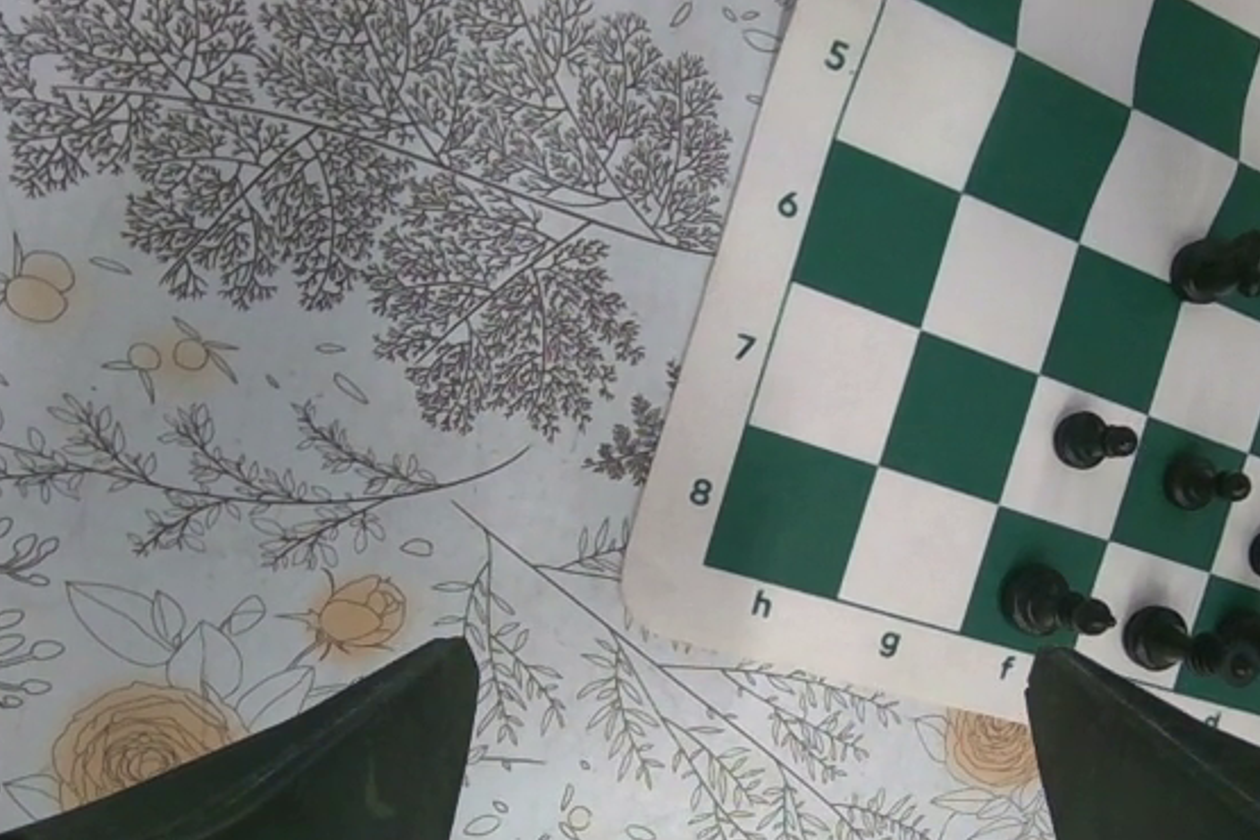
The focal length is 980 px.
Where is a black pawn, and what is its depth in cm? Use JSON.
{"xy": [1088, 441], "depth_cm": 26.2}
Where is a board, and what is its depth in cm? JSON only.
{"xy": [1022, 135], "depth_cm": 25.5}
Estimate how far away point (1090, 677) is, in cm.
12.7
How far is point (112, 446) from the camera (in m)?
0.208
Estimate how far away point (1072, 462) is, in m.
0.266
